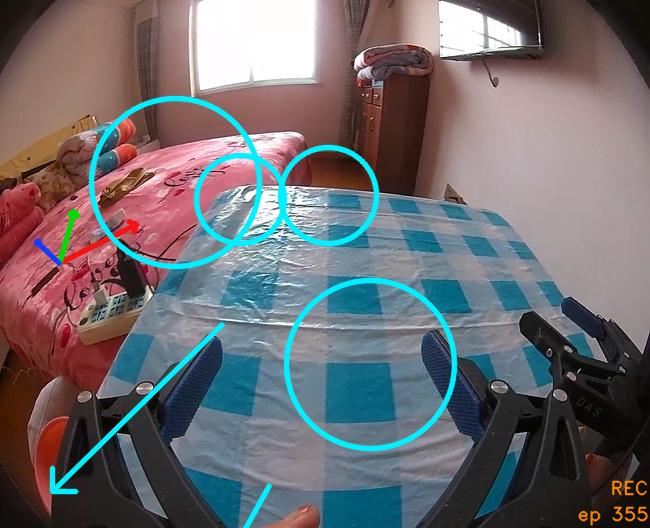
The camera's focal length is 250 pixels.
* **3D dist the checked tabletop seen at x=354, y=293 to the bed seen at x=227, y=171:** 80 cm
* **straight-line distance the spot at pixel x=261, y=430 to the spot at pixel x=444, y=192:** 138 cm
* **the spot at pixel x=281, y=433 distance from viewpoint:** 15 cm
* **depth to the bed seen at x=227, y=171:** 85 cm
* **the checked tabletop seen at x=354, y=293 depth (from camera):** 27 cm
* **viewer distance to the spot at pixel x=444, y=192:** 121 cm
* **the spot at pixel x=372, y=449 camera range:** 15 cm
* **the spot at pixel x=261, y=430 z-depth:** 16 cm
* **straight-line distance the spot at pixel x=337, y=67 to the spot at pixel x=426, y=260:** 255 cm
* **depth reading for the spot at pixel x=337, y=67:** 192 cm
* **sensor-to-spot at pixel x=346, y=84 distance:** 201 cm
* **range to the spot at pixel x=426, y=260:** 32 cm
